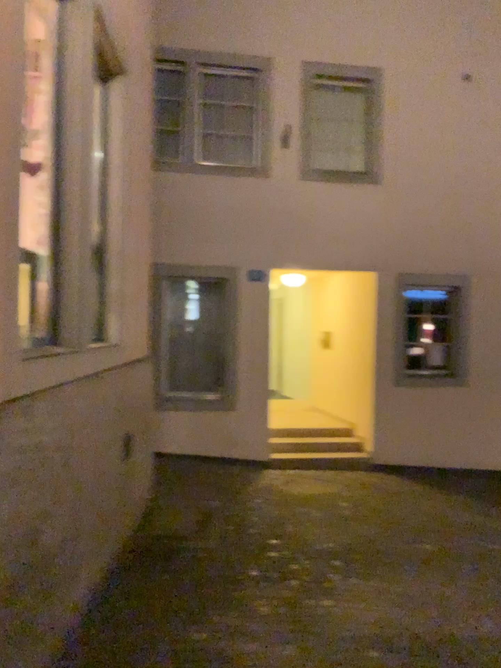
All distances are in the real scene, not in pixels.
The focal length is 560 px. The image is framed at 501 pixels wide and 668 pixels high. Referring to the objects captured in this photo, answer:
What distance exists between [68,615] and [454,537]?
341 centimetres

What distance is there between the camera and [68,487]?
8.82 feet

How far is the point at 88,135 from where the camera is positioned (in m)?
3.45

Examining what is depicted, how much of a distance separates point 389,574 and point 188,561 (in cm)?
139

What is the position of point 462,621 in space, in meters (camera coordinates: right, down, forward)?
(1.24, 1.71, 3.25)

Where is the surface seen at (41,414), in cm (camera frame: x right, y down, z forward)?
(-88, 37, 237)

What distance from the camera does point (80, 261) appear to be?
3324mm

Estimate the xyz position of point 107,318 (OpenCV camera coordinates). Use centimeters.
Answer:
(-101, -6, 397)

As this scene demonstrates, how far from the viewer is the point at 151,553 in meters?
4.00

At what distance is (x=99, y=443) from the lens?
343 cm

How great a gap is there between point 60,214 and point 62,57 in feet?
2.96

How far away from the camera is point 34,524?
7.31ft

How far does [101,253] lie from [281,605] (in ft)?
8.42

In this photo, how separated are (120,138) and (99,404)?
2.19 m

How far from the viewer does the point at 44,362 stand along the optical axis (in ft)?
8.08

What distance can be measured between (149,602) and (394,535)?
7.65 feet

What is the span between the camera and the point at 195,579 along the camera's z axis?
3602mm

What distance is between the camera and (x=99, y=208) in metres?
3.95
